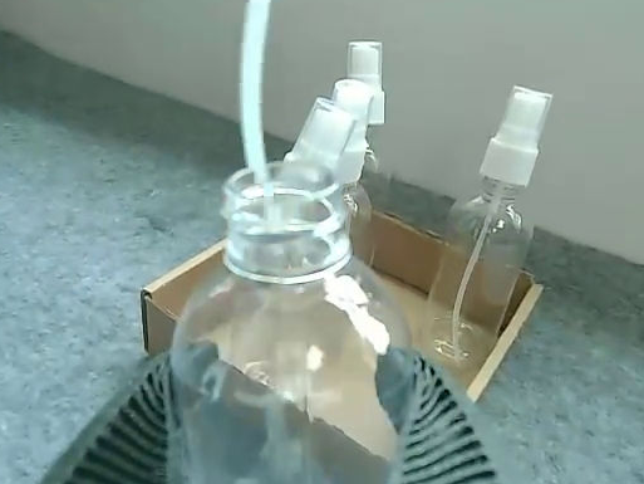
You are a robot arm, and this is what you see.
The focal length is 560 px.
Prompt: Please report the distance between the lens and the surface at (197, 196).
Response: The depth is 425 millimetres.

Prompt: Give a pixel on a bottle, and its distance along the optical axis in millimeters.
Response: (286, 370), 97 millimetres

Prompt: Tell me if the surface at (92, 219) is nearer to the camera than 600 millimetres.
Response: Yes

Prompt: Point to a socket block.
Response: I don't see any socket block in this image.

